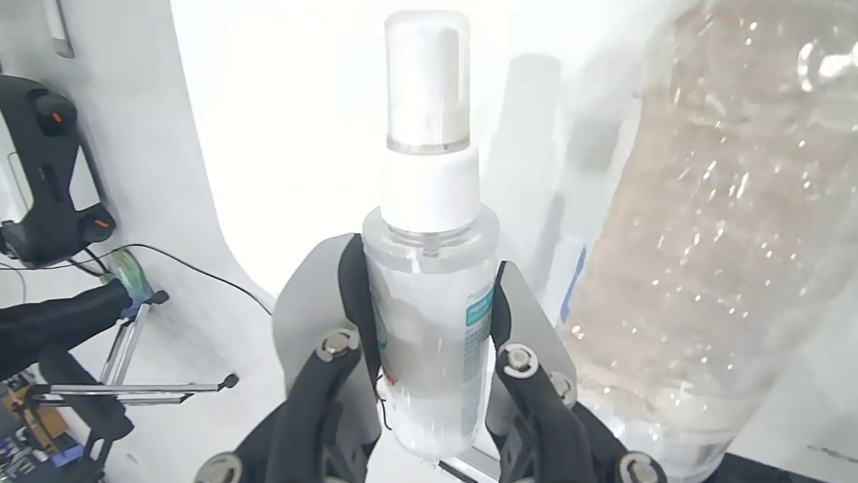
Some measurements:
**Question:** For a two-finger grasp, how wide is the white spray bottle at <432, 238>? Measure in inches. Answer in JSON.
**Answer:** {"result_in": 1.6}

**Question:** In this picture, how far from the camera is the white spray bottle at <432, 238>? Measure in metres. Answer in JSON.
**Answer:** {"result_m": 0.099}

